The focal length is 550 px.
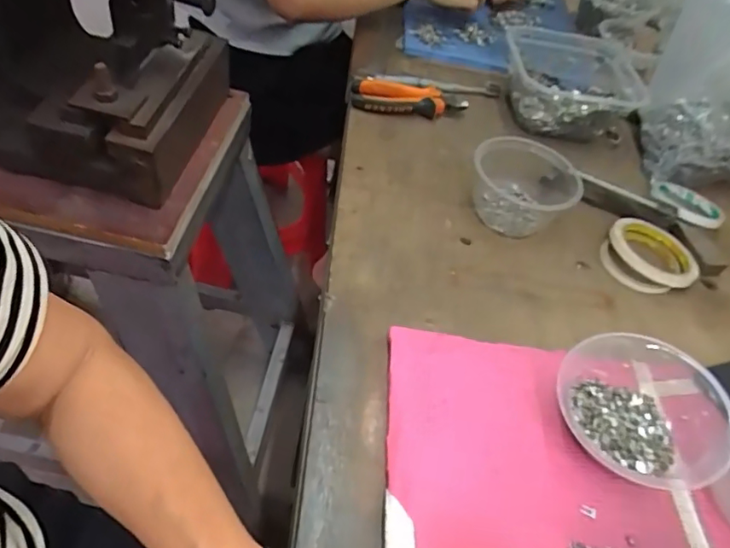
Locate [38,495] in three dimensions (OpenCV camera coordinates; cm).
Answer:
(-28.9, 19.6, 48.5)

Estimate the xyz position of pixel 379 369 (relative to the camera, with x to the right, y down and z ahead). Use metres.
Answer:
(0.012, 0.079, 0.457)

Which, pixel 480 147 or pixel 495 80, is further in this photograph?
pixel 495 80

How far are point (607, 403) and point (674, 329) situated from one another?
0.168m

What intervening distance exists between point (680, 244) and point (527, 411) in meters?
0.326

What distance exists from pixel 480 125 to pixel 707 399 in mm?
428

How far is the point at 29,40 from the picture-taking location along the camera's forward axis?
0.504m

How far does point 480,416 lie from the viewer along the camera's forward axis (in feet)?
1.404

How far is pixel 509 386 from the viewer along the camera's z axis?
44.8cm

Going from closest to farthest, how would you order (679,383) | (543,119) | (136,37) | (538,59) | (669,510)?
(669,510)
(679,383)
(136,37)
(543,119)
(538,59)

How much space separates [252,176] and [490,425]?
0.537 metres

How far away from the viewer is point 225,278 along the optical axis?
108.5 centimetres

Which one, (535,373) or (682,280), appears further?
(682,280)

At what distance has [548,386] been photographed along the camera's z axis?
0.451m

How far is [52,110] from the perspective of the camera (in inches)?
20.45

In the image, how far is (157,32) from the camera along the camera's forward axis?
54.0 centimetres

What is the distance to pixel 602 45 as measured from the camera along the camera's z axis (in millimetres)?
766

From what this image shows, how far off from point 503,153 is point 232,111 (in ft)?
1.169

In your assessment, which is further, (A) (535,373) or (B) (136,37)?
(B) (136,37)

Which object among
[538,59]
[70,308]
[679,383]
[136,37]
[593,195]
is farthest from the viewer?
[538,59]

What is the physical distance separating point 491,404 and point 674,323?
0.251m

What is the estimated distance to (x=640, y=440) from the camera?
0.421 m

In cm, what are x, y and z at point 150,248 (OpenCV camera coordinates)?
(-21.7, -2.5, 55.5)
